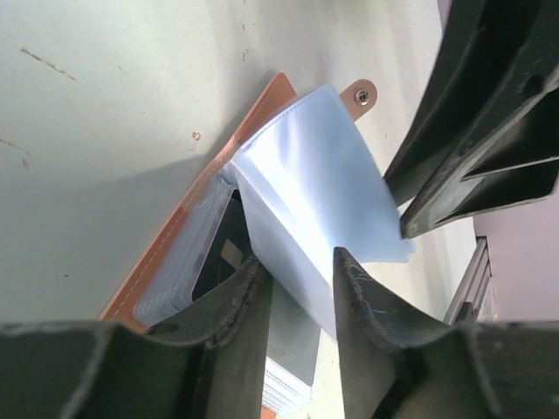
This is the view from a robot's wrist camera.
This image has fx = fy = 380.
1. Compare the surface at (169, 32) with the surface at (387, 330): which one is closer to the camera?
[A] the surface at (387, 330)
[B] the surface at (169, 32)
A
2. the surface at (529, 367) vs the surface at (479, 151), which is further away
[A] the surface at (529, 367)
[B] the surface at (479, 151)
B
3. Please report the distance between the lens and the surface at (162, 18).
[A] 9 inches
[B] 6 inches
B
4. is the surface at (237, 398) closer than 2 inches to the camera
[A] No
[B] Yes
A
